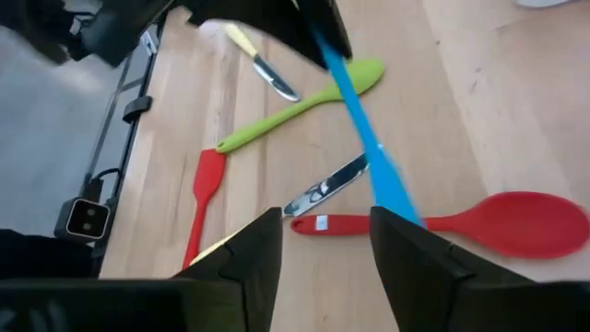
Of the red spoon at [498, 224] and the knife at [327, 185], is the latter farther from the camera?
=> Yes.
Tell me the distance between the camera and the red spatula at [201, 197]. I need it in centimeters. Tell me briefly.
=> 33 cm or so.
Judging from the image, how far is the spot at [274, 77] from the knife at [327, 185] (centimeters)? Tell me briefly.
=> About 17 cm, straight-line.
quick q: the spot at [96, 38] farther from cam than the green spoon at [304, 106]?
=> No.
